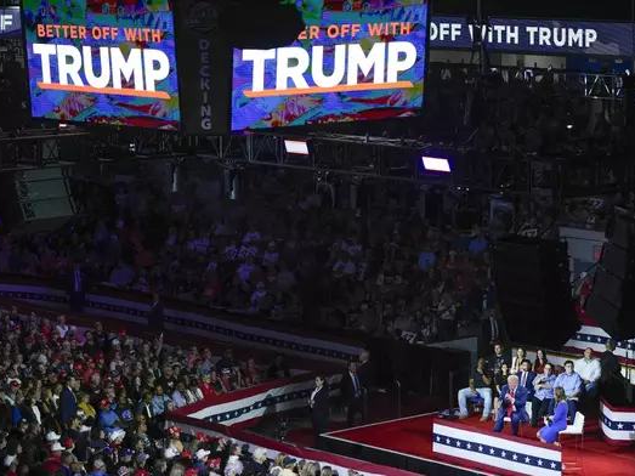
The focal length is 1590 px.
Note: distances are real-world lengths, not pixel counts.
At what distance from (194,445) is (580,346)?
8.56 m

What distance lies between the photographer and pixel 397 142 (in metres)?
28.5

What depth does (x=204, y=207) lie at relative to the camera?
3600 centimetres

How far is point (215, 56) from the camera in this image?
83.7 ft

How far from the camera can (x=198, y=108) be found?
25.9 meters

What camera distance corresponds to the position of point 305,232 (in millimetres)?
32843

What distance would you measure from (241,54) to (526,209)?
754cm

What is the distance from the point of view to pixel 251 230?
33.6 meters

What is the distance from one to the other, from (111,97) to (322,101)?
3722mm

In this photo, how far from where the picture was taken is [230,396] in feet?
85.0

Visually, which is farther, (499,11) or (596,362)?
(499,11)

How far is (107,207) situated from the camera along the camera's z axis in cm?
3706

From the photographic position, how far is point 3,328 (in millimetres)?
28474

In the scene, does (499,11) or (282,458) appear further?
(499,11)

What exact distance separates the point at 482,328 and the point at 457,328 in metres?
0.79

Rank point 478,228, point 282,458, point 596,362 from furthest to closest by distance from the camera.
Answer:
point 478,228, point 596,362, point 282,458

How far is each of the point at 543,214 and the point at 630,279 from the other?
709cm

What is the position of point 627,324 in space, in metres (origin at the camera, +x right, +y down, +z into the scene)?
(4.24, 1.19, 21.89)

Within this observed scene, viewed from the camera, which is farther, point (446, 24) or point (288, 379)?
point (446, 24)

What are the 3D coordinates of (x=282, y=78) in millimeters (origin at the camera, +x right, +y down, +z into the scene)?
(-582, -2637, 26291)

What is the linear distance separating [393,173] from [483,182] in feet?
8.78

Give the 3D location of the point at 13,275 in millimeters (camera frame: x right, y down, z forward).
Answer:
(-6541, 798, 34228)

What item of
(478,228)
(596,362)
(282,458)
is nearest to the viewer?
(282,458)
